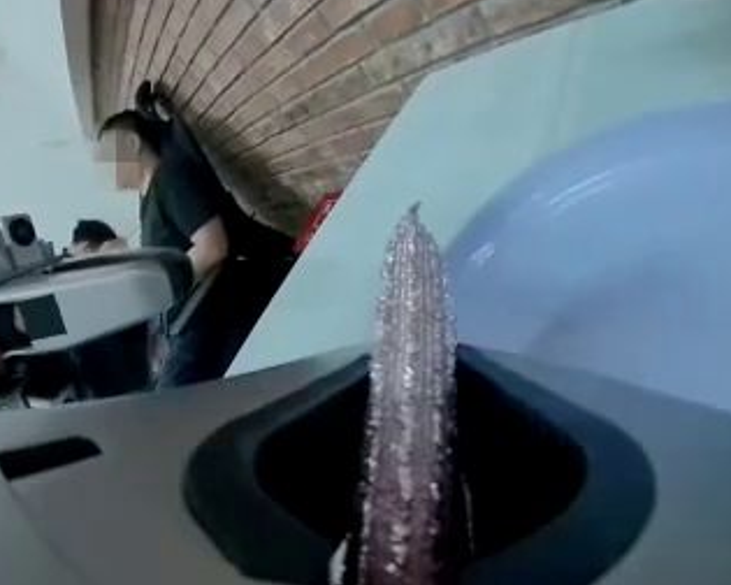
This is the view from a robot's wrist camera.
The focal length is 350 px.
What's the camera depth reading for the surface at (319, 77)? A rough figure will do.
Seen from the camera, the surface at (319, 77) lies at a depth of 58cm.
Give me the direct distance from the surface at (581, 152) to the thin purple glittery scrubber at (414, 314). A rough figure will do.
In the real scene, the surface at (581, 152) and the thin purple glittery scrubber at (414, 314) are separated by 16cm, point to point.
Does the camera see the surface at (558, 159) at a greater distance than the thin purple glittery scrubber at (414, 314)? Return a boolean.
True
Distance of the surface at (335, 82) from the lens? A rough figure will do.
Seen from the camera, the surface at (335, 82) lies at a depth of 57cm.
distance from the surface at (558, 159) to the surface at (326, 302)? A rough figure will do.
From the surface at (558, 159) to the surface at (326, 302) it is 21cm.
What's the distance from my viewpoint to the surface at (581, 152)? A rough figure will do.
Along the camera's viewing axis, the surface at (581, 152) is 16cm out.
